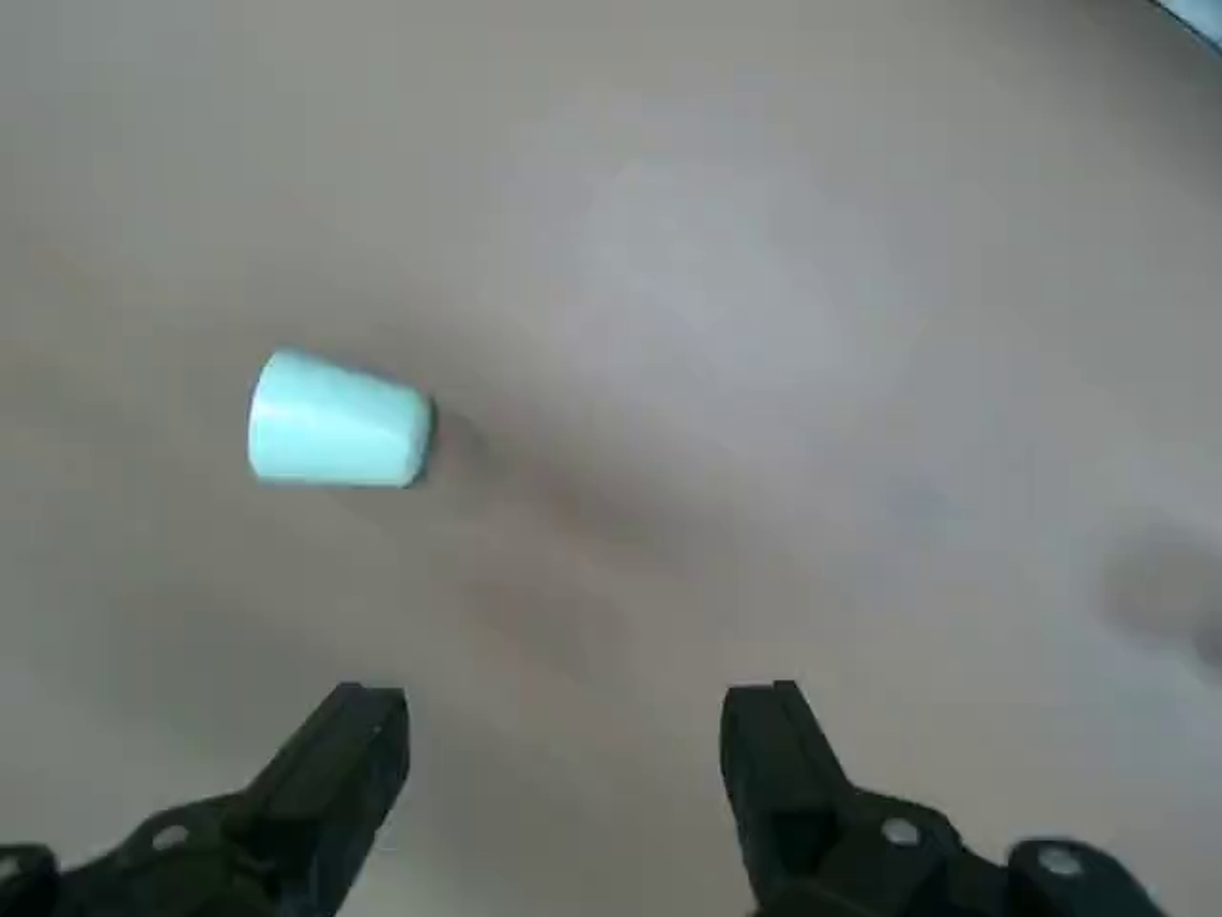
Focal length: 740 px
**Question:** From this vantage point, how far off is the green IKEA cup, in metres? Leave out the unit.
**Answer:** 0.407

**Question:** The green IKEA cup length, in metres? Leave out the unit.
**Answer:** 0.098

**Question:** Measure the width of the green IKEA cup from the image. (Unit: metres) Leave out the unit.
**Answer:** 0.068

